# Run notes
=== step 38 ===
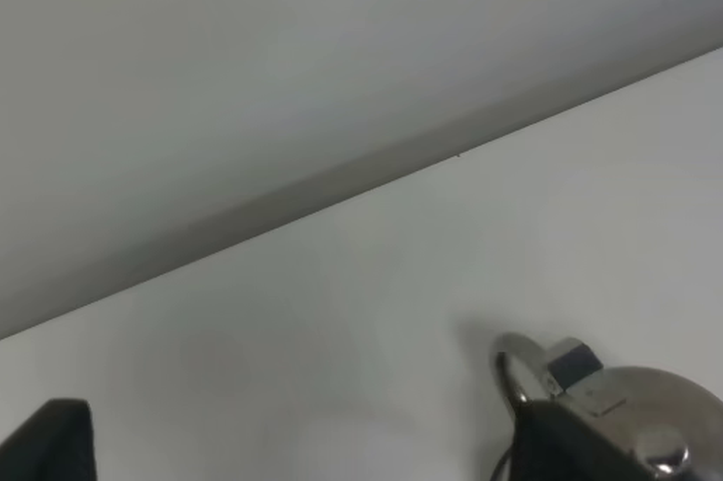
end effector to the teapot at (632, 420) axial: 14.2 centimeters
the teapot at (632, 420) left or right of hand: right
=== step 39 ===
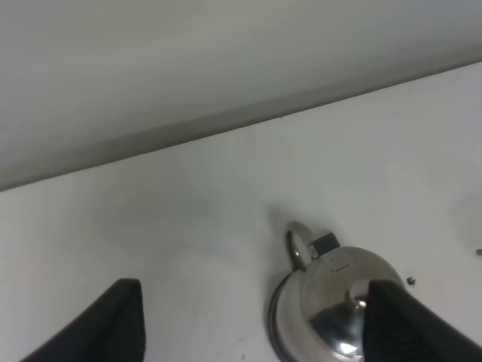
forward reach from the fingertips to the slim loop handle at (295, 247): 23.7 centimeters
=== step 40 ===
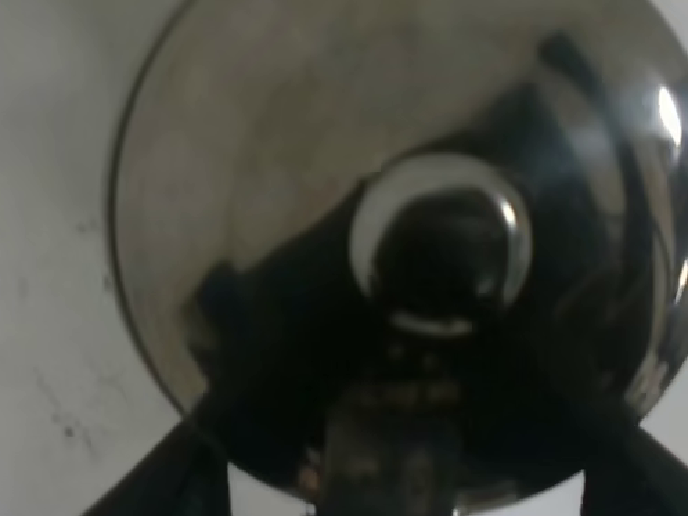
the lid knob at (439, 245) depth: 9.3 centimeters
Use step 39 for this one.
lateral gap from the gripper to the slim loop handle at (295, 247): 4.1 centimeters to the right
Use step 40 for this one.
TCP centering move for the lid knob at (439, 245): 0.2 centimeters to the right / 4.0 centimeters up
